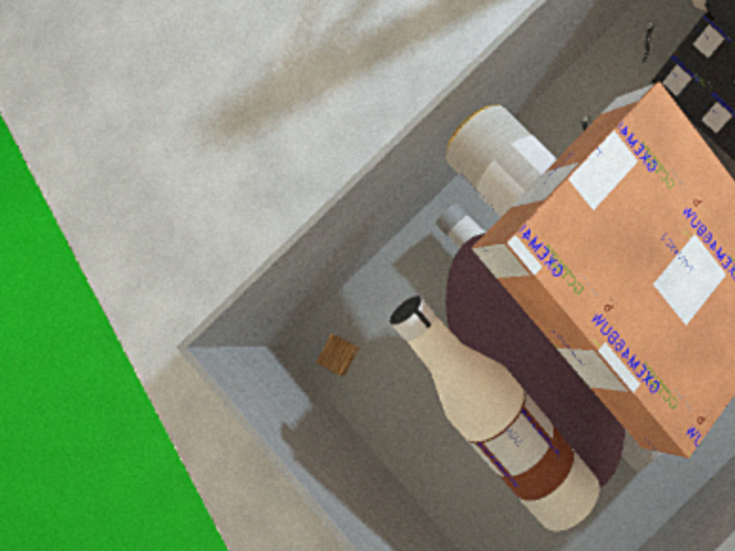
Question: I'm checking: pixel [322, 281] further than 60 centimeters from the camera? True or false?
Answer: True

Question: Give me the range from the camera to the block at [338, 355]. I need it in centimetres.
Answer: About 94.0 centimeters

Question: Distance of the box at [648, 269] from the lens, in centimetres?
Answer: About 63.8 centimeters

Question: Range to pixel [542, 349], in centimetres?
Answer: About 80.6 centimeters

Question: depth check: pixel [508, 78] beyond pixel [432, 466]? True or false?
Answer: False

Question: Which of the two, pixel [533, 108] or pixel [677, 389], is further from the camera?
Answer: Pixel [533, 108]

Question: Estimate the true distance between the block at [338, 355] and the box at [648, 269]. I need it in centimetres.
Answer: About 38.9 centimeters

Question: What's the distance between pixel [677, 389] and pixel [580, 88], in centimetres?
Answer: About 38.7 centimeters

